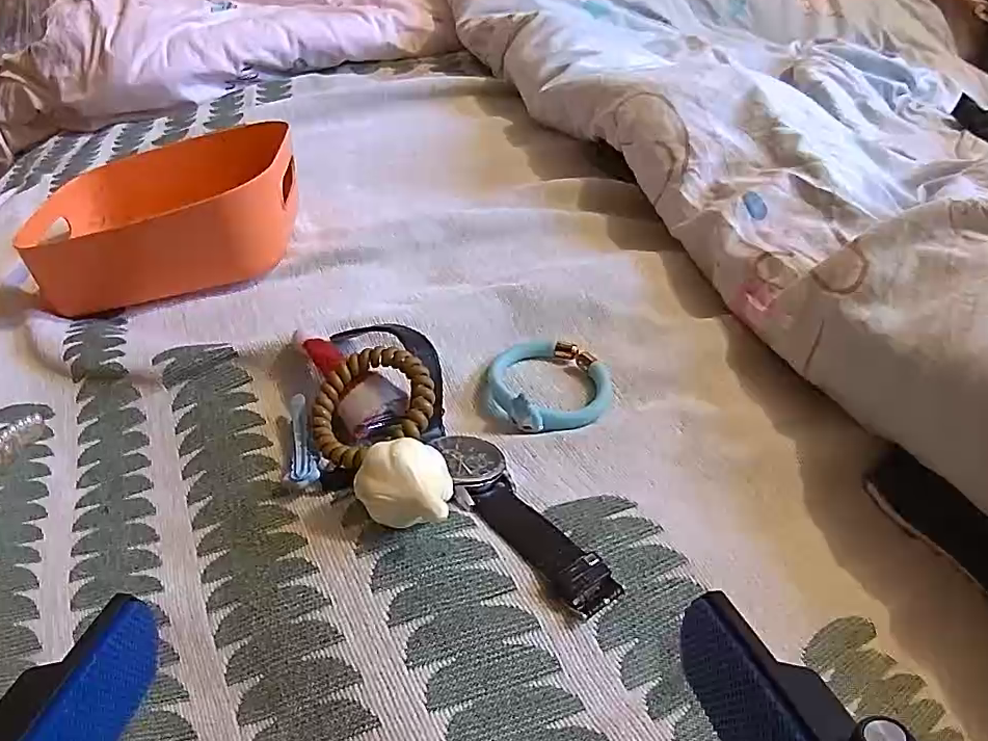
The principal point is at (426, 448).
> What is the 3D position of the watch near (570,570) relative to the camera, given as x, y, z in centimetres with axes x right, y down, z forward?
(5.4, 5.3, 22.0)
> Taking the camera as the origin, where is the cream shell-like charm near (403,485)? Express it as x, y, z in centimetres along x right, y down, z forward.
(-0.5, 2.3, 22.5)
